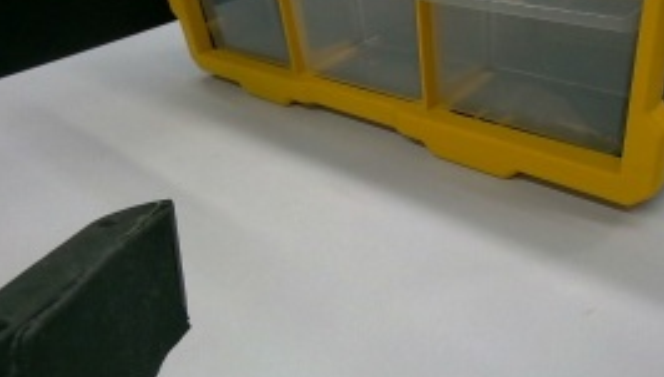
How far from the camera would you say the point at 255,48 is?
0.436 m

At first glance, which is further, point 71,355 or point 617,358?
point 617,358

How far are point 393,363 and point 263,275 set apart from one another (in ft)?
0.269

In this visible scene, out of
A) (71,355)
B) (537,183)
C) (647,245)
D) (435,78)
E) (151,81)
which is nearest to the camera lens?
(71,355)

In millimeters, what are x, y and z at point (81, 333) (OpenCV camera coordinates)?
(-32, 19, 74)

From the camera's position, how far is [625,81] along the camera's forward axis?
0.741ft

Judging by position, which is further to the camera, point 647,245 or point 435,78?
point 435,78

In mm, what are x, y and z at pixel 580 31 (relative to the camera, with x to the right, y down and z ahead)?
(112, -71, 232)

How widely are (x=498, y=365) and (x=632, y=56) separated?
140 millimetres

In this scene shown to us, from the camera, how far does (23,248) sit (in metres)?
0.315

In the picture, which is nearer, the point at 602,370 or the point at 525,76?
the point at 602,370

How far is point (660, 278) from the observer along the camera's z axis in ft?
0.686

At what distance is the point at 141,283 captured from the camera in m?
0.088

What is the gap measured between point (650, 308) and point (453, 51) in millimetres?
164

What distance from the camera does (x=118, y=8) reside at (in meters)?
1.001

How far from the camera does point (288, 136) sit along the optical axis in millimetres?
376

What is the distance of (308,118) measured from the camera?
39.7 cm

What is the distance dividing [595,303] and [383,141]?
17.8 centimetres

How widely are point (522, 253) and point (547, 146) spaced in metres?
0.061

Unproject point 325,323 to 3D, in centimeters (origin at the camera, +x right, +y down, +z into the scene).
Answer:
(-0.2, 5.5, 22.6)

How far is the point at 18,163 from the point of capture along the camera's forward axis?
411 mm

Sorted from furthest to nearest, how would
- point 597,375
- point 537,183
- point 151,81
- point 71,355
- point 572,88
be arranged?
point 151,81, point 537,183, point 572,88, point 597,375, point 71,355

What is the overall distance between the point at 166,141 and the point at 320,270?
0.200 metres
